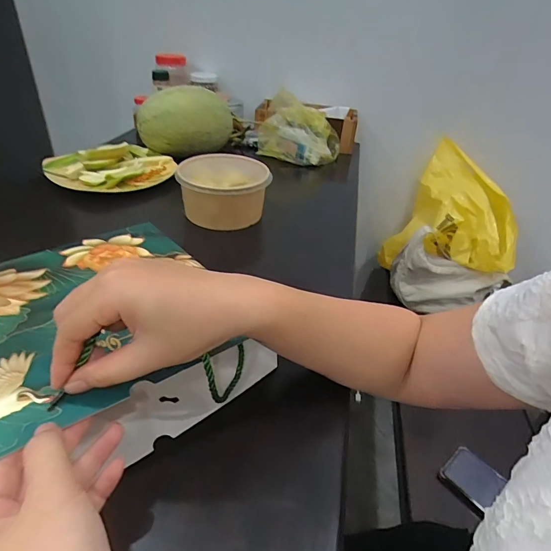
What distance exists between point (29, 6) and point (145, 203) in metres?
0.735

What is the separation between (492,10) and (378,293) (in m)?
0.796

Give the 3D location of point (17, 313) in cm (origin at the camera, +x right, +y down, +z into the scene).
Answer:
(-21.3, 3.1, 31.4)

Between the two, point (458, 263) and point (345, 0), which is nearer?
point (345, 0)

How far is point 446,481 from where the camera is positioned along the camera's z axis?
618 millimetres

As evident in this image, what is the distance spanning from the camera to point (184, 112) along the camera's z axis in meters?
0.747

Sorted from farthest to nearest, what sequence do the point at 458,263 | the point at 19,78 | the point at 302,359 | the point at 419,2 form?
the point at 19,78 → the point at 458,263 → the point at 419,2 → the point at 302,359

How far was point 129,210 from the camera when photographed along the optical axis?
27.87 inches

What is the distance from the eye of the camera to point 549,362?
23.9 cm

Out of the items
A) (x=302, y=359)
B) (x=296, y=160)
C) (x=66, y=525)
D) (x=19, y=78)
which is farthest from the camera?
(x=19, y=78)

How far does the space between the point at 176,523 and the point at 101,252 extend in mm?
268

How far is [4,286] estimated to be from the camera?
13.54 inches

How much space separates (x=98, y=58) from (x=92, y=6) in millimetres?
146

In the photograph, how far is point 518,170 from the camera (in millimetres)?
1292

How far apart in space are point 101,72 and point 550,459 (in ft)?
4.262

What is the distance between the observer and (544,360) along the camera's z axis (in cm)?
24.0

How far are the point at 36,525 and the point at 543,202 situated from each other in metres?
1.429

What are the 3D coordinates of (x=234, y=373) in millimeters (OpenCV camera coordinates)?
(-40, 95, 370)

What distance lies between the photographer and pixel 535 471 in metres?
0.227

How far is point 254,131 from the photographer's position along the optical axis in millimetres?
912

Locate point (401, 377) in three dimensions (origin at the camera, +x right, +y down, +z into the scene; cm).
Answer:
(11.7, 9.5, 35.4)

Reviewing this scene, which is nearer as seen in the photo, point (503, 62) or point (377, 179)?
point (503, 62)

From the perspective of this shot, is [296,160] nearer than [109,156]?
No
